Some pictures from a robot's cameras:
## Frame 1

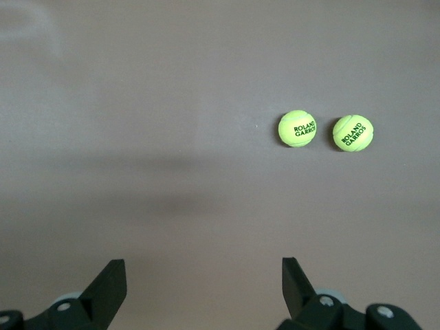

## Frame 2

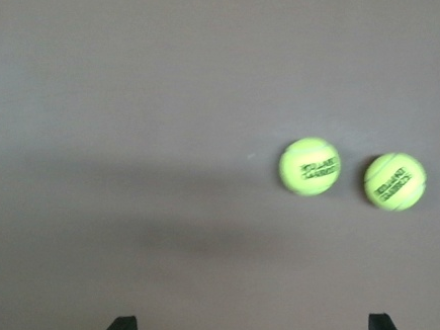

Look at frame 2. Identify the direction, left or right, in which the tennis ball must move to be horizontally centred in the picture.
left
